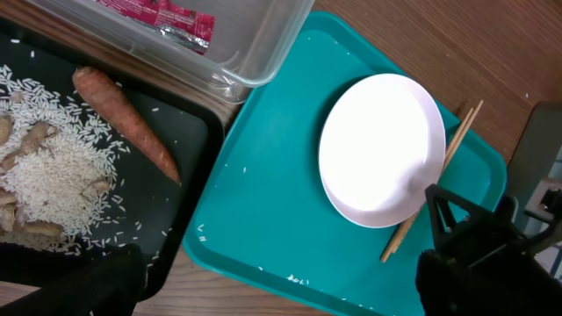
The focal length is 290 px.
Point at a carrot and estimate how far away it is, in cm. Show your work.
Location: (100, 92)
Edges: (122, 134), (140, 116)
Size in pixels = sqrt((140 - 122)^2 + (134 - 116)^2) = 25 px
Actual size: about 2.2 cm
Depth = focal length * actual size / size in pixels = 290 * 2.2 / 25 = 25.5 cm
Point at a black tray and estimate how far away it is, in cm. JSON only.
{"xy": [184, 122], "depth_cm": 28.0}
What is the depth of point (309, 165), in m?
0.334
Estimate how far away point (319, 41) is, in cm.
31.6
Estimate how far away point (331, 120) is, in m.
0.327
